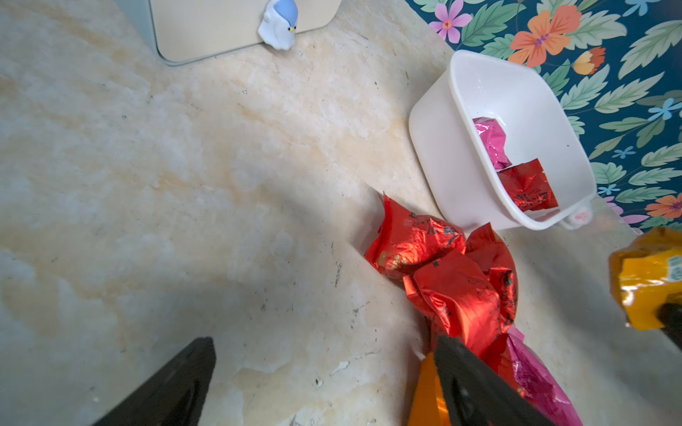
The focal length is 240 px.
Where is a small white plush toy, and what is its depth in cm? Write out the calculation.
Pixel: (280, 16)
Endpoints: (262, 21), (295, 26)
Size in the image = sqrt((295 - 262)**2 + (26 - 21)**2) = 33 px
Actual size ~ 2.4 cm
Depth = focal length * actual size / size in the image = 240 * 2.4 / 33 = 17.5 cm
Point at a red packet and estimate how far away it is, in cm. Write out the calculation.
Pixel: (415, 238)
Endpoints: (400, 278), (427, 215)
Size in the image = sqrt((427 - 400)**2 + (278 - 215)**2) = 69 px
Actual size ~ 4.9 cm
Depth = focal length * actual size / size in the image = 240 * 4.9 / 69 = 17.0 cm
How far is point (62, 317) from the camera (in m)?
0.10
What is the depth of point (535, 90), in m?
0.30
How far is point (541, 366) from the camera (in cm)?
17.6
